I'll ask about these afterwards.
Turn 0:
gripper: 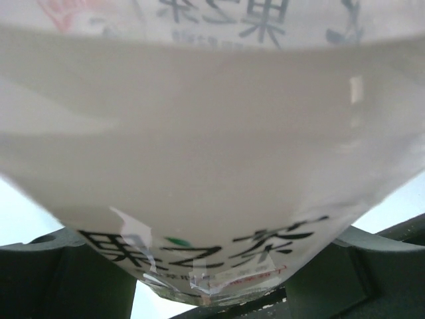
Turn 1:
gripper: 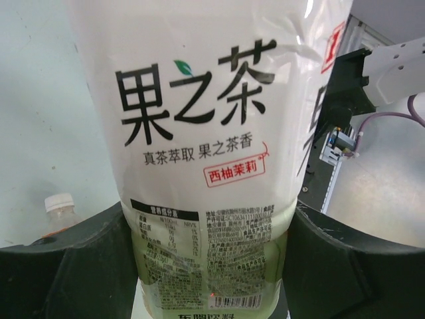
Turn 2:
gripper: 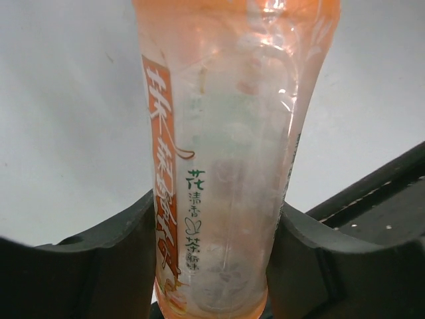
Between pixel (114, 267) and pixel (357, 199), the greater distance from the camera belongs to pixel (357, 199).
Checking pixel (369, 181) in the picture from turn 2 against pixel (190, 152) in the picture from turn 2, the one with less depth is pixel (190, 152) in the picture from turn 2.
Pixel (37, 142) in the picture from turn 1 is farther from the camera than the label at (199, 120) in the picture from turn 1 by 292 mm.
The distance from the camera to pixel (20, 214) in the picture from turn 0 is 412 mm.
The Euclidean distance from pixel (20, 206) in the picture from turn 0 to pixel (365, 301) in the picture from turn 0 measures 503 mm.
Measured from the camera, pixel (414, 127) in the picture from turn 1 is 549 mm away.
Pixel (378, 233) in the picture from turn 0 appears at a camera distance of 295 mm.
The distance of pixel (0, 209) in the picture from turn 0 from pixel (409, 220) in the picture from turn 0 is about 579 mm.
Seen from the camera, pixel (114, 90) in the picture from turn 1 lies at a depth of 67 mm.
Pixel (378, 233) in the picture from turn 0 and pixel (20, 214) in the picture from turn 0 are 513 mm apart.
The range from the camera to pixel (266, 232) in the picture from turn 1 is 92 mm.
